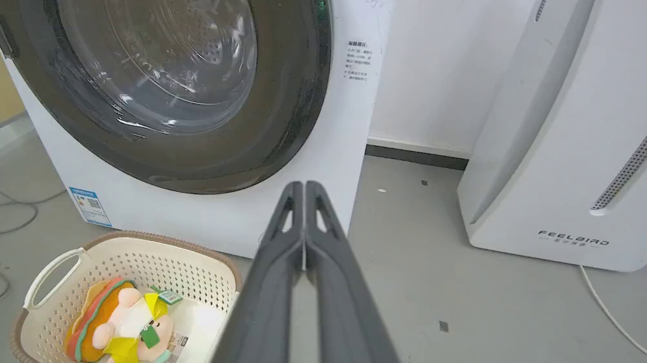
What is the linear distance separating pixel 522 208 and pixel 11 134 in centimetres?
150.9

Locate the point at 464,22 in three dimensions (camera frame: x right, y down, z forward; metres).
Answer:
(0.344, -0.389, 0.787)

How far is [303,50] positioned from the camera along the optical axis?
354 mm

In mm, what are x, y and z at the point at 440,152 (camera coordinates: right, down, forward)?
(357, -89, 1003)

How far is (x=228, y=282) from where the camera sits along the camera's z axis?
1.772 ft

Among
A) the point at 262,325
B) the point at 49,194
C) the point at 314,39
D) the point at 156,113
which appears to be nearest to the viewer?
the point at 262,325

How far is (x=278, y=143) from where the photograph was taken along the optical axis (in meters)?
0.43

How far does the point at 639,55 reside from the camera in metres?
0.46

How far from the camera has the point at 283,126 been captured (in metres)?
0.42

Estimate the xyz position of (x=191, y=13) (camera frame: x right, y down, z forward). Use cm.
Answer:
(-18.1, -23.2, 41.9)

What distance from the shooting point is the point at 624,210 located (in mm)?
629

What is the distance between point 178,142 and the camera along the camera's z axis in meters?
0.49

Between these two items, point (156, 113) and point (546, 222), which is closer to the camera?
point (156, 113)

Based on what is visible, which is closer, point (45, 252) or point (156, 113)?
point (156, 113)

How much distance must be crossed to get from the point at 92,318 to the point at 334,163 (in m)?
0.46

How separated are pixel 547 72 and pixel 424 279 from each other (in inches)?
18.01

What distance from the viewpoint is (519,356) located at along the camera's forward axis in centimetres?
60.3

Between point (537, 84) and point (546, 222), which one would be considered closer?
point (537, 84)

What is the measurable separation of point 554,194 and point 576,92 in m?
0.21

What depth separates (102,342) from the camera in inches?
18.38

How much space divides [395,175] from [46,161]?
1.09 meters

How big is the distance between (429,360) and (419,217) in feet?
1.19

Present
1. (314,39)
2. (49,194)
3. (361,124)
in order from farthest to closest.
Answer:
(49,194) > (361,124) > (314,39)
